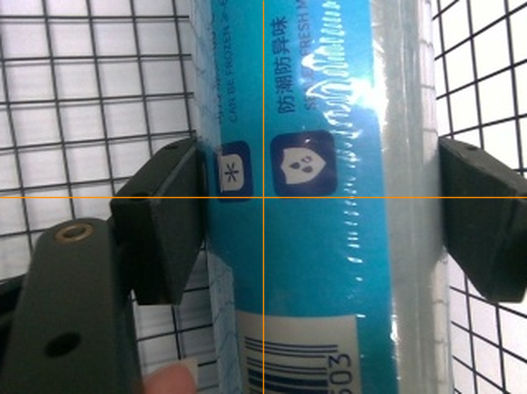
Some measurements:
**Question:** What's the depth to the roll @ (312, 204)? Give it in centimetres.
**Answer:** 7.2

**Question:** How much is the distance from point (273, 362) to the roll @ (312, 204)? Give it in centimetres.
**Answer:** 3.7

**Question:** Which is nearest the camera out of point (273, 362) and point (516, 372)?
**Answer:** point (273, 362)

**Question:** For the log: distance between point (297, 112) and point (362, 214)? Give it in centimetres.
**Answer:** 2.4

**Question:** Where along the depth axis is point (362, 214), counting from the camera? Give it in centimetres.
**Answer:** 7.1

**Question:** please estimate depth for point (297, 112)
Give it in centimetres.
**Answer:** 7.0

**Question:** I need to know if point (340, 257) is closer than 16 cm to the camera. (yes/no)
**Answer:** Yes.

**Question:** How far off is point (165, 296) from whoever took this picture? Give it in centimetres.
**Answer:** 8.5

